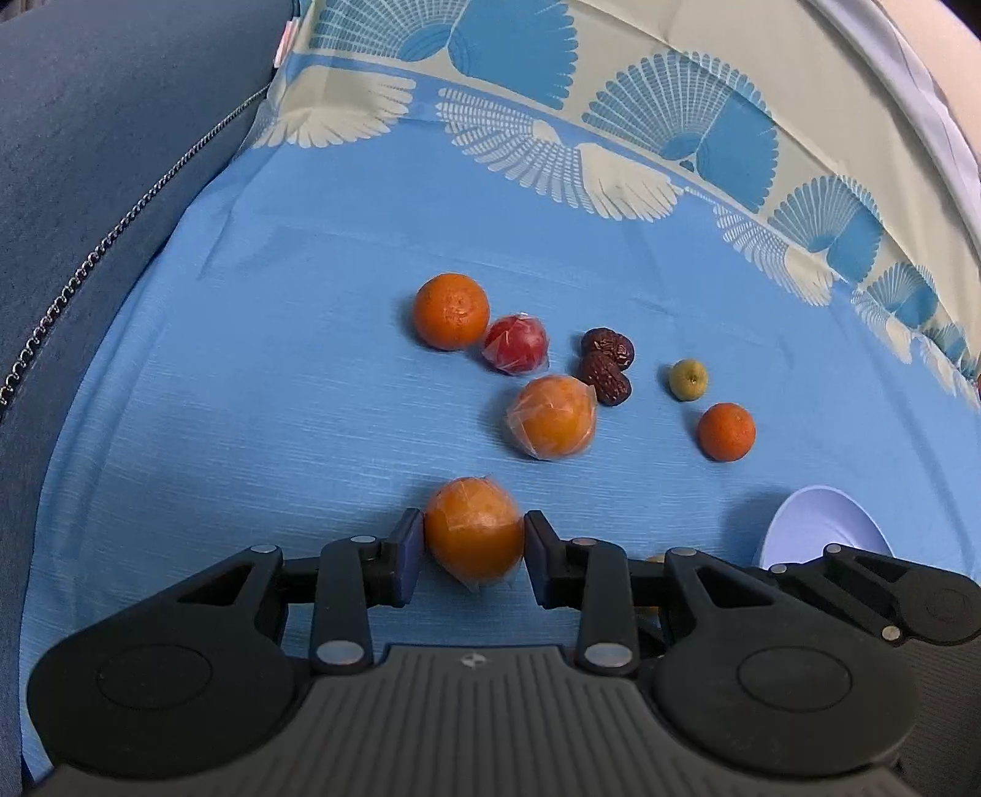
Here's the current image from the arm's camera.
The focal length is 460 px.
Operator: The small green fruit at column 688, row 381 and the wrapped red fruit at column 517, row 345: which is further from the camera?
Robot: The small green fruit.
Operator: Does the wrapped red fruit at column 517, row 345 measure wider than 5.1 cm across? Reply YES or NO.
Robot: NO.
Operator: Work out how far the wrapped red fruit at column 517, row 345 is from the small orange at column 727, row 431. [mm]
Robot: 135 mm.
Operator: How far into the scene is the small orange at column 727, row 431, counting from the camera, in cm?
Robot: 23.7 cm.
